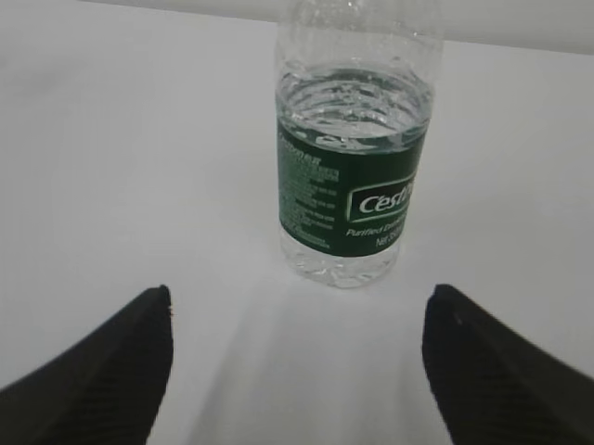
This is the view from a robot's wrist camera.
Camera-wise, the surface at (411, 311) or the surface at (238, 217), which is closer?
the surface at (411, 311)
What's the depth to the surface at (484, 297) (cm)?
21 centimetres
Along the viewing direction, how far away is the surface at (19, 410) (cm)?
7 centimetres
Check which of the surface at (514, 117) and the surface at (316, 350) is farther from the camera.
the surface at (514, 117)
